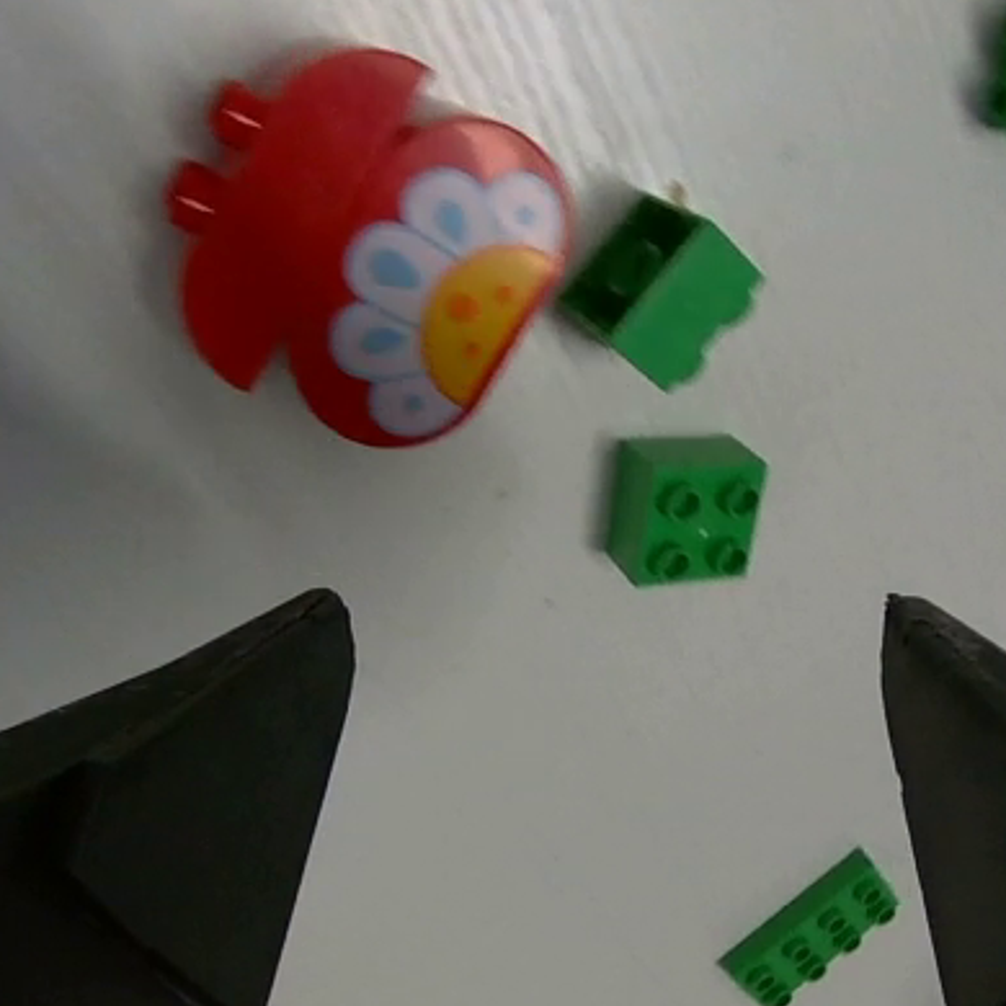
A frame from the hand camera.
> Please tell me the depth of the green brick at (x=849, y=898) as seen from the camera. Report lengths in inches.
Around 14.1 in.
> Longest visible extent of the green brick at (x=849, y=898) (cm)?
6.2 cm or so.
